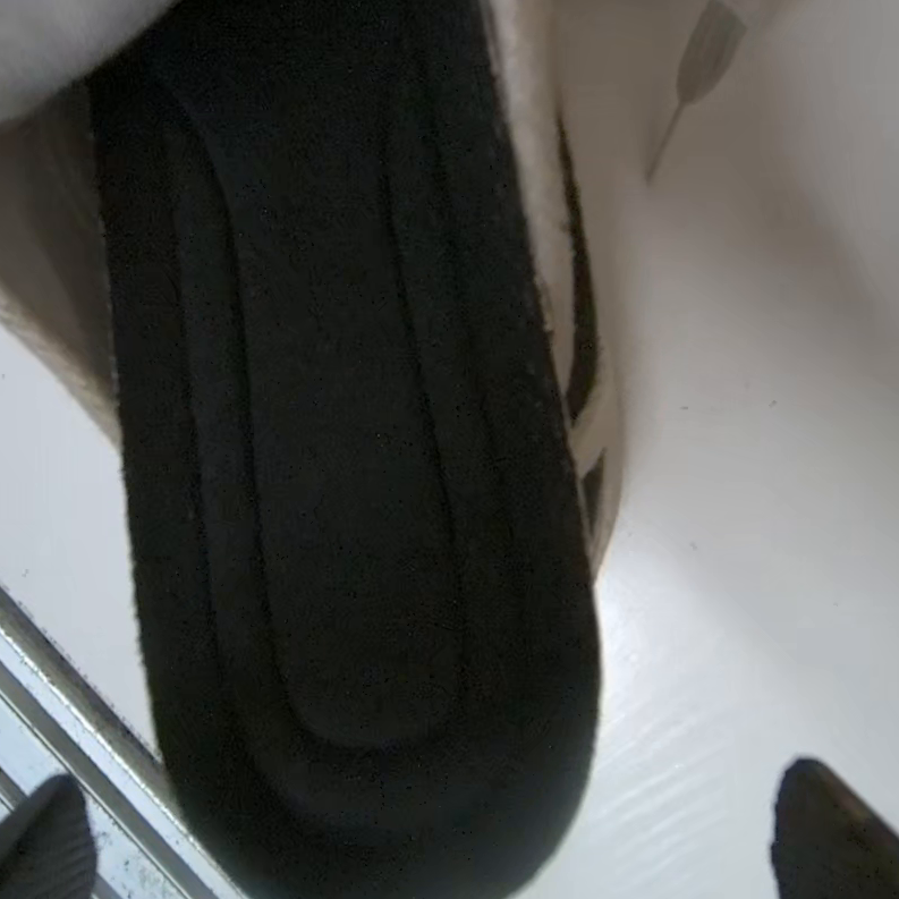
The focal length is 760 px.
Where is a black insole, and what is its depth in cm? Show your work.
Position in the image: (364, 592)
Opposite edges: (123, 428), (551, 365)
Size in pixels = √((551 − 123)² + (428 − 365)²) = 433 px
Real size ≈ 5.9 cm
Distance from the camera = focal length × real size / size in pixels = 760 × 5.9 / 433 = 10.4 cm
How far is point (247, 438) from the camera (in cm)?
10.4
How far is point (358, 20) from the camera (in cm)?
10.9
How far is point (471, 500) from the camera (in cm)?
9.6
